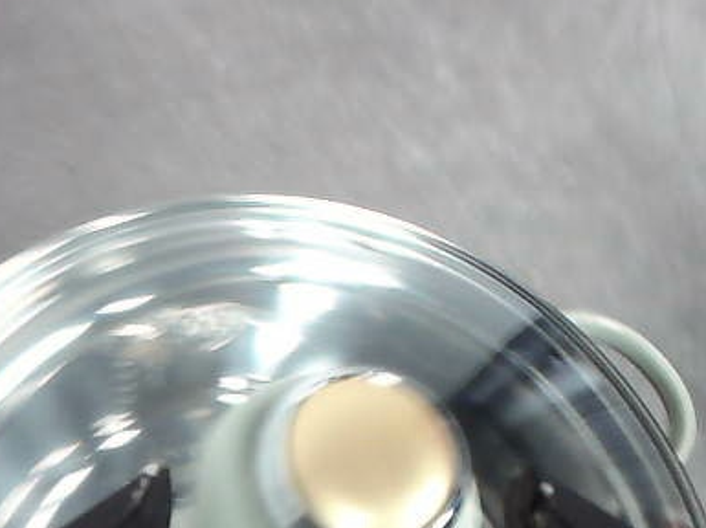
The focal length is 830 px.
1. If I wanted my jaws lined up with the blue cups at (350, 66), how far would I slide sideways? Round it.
not in this picture
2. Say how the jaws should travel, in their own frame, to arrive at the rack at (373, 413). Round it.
not in this picture
